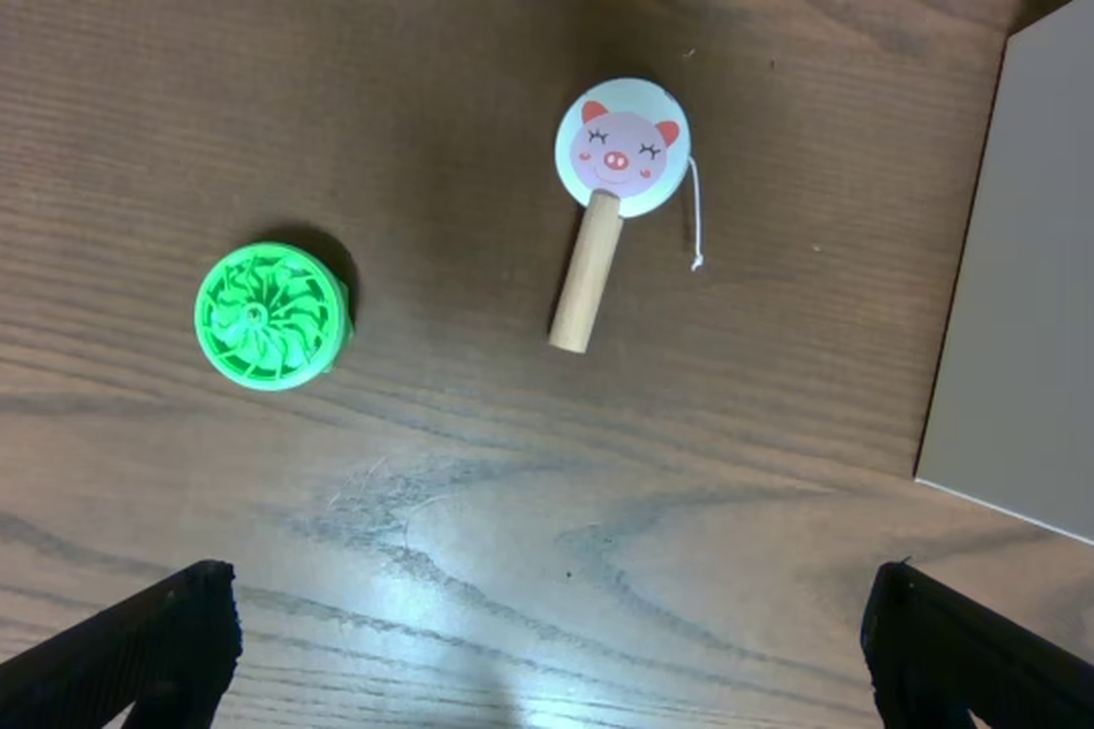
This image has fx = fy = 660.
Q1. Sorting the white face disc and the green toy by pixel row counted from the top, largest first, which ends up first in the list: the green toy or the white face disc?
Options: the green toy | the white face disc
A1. the green toy

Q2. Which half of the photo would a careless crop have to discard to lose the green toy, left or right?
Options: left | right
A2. left

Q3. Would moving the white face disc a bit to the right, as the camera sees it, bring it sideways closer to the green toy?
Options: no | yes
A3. no

